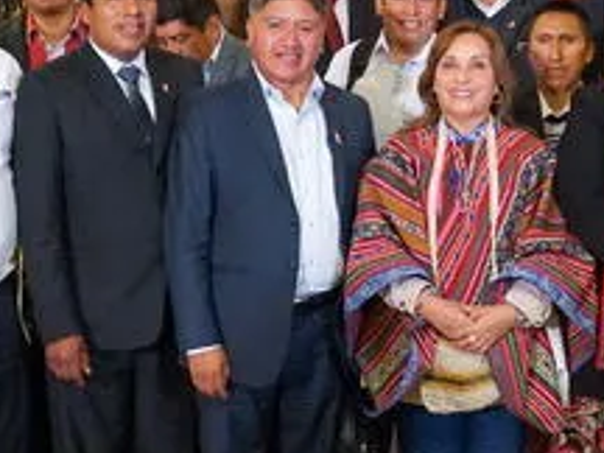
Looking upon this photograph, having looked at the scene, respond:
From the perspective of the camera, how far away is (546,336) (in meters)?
3.97

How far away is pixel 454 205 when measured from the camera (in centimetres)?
393

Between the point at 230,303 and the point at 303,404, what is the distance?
0.34 m

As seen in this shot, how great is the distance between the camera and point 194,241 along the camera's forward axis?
393 centimetres

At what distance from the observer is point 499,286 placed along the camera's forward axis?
3.92m

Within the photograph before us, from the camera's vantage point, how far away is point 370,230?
3902 mm

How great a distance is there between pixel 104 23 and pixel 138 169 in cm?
37

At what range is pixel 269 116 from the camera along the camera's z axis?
13.0 feet

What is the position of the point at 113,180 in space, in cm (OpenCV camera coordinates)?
(-46, -11, 397)

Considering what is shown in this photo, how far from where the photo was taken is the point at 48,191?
12.9 ft

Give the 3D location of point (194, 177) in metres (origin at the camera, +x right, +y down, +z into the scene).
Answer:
(-0.26, -0.12, 3.92)

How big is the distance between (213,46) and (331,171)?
87 centimetres

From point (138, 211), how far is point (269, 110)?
16.1 inches

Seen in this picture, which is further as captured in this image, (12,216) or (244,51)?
(244,51)

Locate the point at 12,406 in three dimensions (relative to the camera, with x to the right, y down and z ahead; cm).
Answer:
(-74, 46, 411)

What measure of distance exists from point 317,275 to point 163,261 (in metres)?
0.38

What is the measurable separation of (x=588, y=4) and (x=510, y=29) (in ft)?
0.92

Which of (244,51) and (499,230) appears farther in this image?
(244,51)

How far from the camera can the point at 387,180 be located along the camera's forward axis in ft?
12.9

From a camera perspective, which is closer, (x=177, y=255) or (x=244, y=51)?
(x=177, y=255)

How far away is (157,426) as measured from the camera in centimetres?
412
